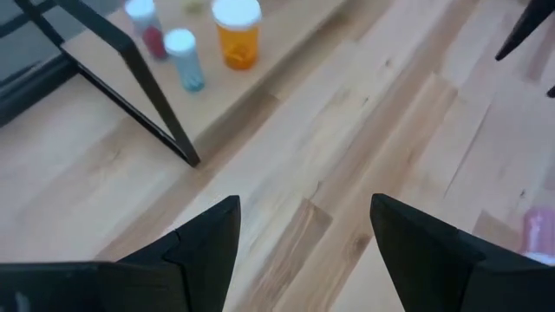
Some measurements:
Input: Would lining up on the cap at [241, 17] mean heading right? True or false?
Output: false
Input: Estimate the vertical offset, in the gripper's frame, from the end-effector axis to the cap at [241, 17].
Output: 9.0 cm up
